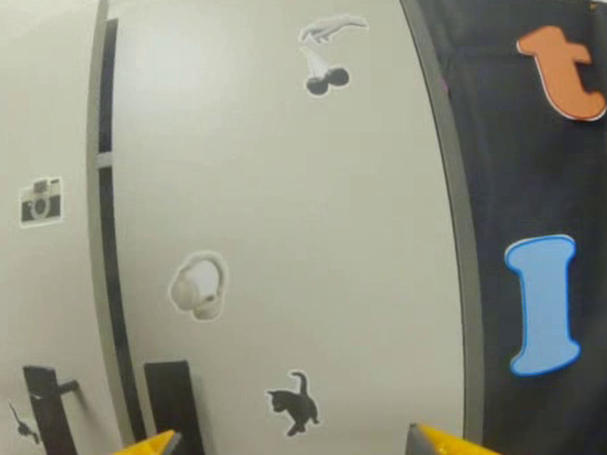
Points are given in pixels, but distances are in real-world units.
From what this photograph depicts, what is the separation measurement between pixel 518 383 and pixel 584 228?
39.7 cm

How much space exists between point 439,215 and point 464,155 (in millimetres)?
619

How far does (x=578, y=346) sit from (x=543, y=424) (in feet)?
0.706

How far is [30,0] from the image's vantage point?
380mm

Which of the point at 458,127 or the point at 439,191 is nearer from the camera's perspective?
the point at 439,191

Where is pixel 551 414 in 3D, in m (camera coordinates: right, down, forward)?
(0.555, 0.452, 0.748)

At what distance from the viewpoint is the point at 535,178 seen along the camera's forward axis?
807mm

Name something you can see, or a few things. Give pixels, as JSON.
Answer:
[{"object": "dark slit", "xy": [107, 210]}]

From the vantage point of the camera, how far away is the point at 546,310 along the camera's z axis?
0.774 m

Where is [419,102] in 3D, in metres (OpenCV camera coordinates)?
(0.089, -0.109, 0.308)

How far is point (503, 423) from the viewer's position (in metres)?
0.772

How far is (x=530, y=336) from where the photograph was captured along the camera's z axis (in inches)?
30.57

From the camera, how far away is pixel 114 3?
376mm

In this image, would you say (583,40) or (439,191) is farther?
(583,40)

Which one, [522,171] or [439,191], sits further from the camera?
[522,171]

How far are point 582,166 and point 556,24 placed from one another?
0.433 metres

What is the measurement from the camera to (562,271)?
2.538ft

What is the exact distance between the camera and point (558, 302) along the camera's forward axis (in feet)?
2.524
